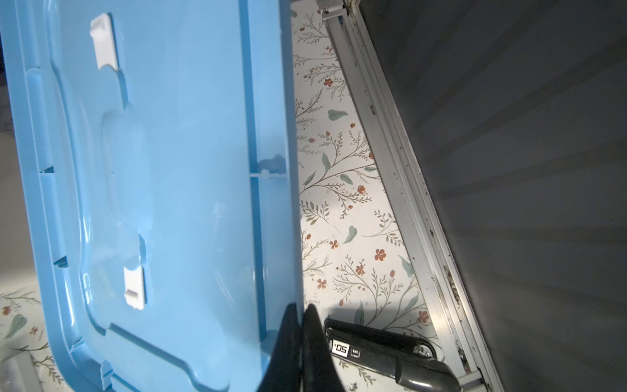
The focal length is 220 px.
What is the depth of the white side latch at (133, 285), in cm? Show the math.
Real size ≈ 2.5 cm
Edge pixels: (133, 270), (135, 308)
Size in the image = √((135 − 133)² + (308 − 270)²) = 38 px
Depth = focal length × real size / size in the image = 220 × 2.5 / 38 = 14.5 cm
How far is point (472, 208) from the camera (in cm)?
29.2
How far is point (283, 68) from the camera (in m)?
0.08
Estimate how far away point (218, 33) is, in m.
0.09
